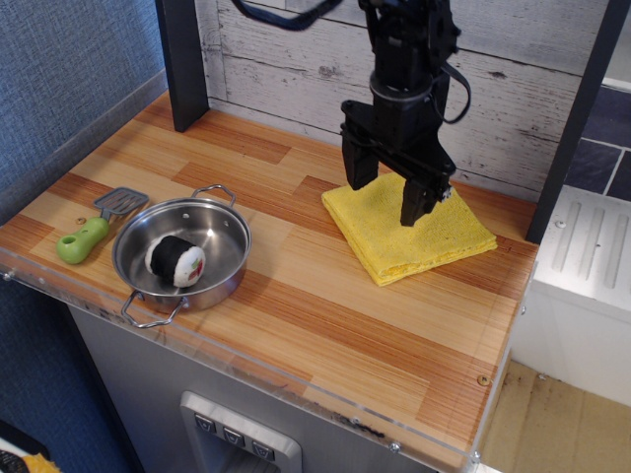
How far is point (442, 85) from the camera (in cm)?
39.3
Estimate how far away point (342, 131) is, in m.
0.456
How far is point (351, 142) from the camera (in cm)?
43.8
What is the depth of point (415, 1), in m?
0.310
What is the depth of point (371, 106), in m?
0.435
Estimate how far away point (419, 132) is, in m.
0.408
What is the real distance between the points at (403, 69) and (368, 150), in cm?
9.3
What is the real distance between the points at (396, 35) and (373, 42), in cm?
2.2
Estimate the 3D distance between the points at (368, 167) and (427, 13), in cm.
15.5
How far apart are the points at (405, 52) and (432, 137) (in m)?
0.078
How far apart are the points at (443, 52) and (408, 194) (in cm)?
10.0
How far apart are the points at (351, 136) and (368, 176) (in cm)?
4.9
